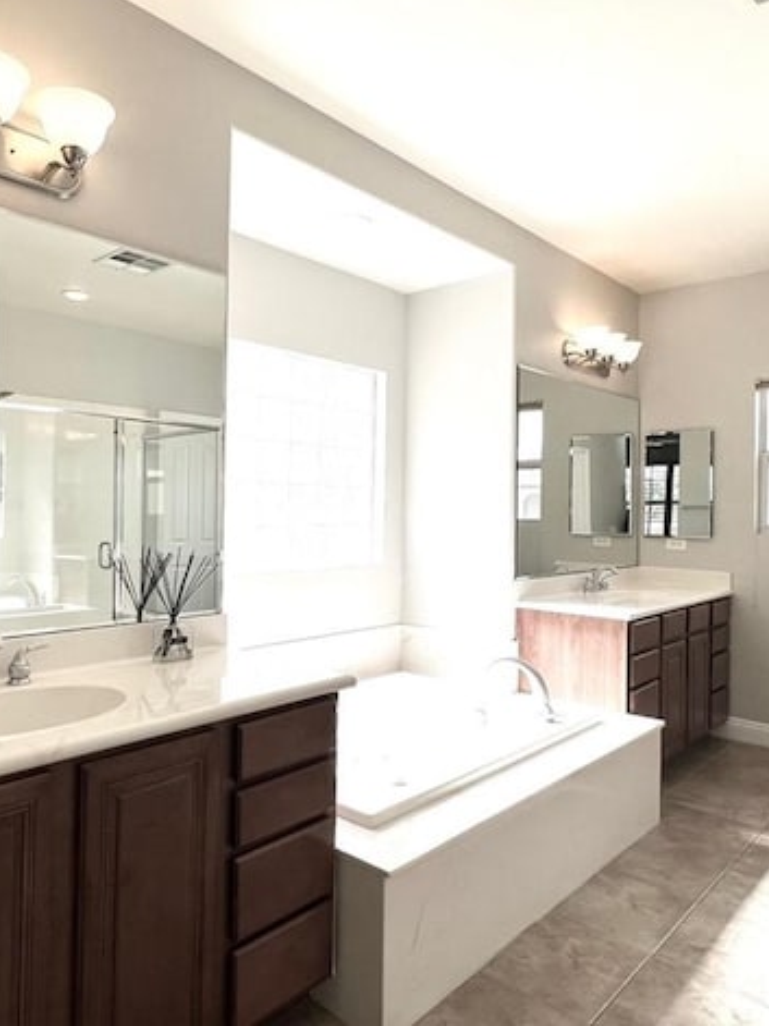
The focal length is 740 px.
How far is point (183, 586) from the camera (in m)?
2.246
